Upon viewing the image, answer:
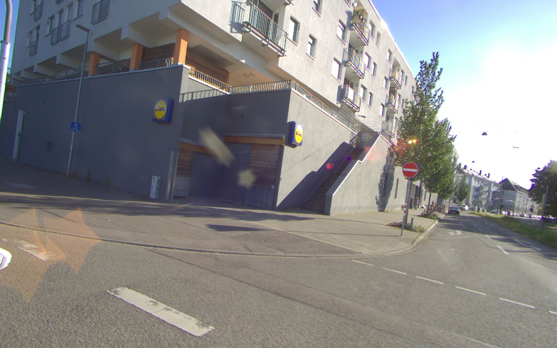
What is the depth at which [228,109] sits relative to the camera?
614 inches

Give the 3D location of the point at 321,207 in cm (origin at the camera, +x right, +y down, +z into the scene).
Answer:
(219, 130, 1518)

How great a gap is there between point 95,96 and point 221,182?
27.6ft

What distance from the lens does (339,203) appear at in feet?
50.0

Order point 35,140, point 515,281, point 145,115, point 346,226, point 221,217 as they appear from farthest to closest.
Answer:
point 35,140
point 145,115
point 346,226
point 221,217
point 515,281

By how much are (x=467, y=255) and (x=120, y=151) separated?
15447 mm

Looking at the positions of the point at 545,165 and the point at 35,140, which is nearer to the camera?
the point at 35,140

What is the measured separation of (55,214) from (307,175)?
433 inches

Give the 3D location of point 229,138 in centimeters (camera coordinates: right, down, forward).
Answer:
(-272, -225, 1539)

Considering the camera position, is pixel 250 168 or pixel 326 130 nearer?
pixel 250 168

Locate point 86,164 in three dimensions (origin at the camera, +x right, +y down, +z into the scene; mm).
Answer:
(-10675, -902, 15836)

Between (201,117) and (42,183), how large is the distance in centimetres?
747

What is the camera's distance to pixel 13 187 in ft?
33.9

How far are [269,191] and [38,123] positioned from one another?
17747 millimetres

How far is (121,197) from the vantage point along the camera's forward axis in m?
11.6

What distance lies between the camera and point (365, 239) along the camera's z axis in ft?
32.3

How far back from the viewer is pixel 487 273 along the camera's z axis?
7308mm

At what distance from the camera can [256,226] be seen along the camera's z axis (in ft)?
29.5

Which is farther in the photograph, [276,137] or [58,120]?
[58,120]

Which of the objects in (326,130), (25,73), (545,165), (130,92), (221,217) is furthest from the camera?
(545,165)

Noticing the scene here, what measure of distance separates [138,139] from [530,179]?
7488 cm

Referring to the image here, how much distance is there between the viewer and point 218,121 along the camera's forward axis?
15.1 m

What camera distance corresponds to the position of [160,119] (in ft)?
40.3
